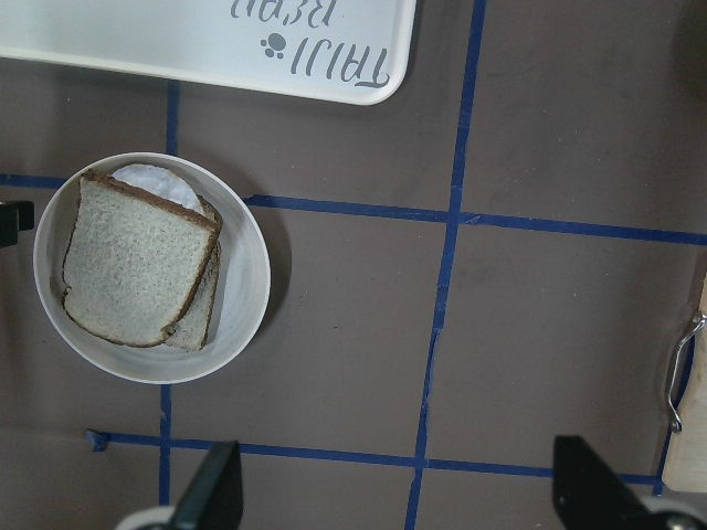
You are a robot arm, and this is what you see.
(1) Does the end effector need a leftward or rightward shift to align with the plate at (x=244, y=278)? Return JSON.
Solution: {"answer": "left"}
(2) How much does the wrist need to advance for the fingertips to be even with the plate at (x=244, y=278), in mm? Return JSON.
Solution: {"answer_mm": 291}
